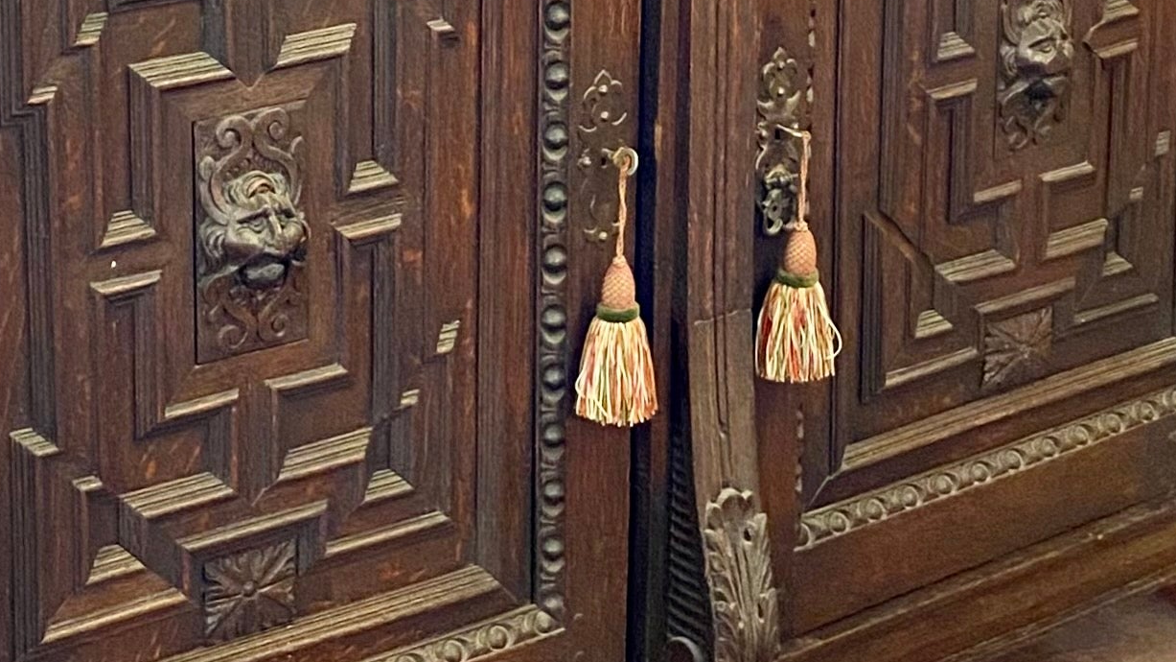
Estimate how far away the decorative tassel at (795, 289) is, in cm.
202.1
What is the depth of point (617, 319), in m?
1.95
